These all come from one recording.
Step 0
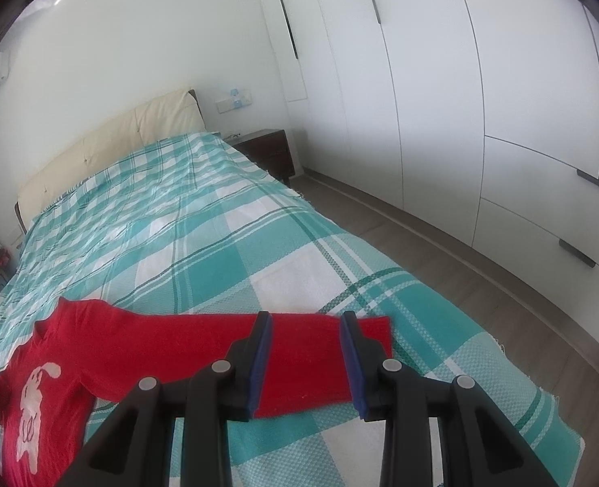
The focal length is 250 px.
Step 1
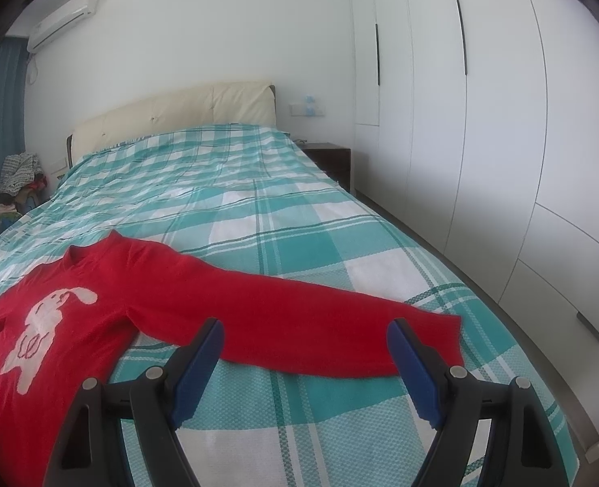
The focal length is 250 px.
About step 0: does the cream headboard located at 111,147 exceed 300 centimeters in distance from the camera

No.

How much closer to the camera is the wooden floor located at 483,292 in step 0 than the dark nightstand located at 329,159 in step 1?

82 centimeters.

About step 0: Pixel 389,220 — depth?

118 centimeters.

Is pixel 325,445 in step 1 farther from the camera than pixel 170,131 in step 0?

No.

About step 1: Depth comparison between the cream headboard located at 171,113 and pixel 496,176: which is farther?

The cream headboard located at 171,113.

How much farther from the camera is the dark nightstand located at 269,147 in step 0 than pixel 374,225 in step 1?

111 centimeters.

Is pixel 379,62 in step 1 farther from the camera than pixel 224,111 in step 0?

No.

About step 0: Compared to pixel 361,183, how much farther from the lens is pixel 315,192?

34 centimeters.

